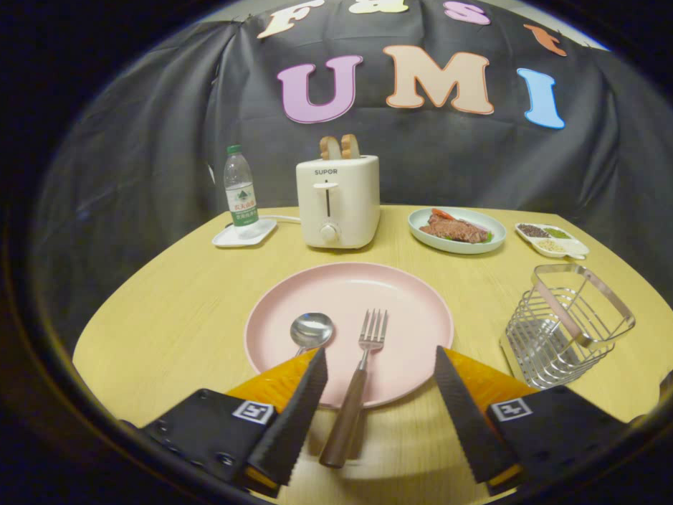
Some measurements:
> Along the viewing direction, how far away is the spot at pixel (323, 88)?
23.2 in
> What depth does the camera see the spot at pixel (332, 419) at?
5.6 in
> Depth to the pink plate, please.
11.1 in
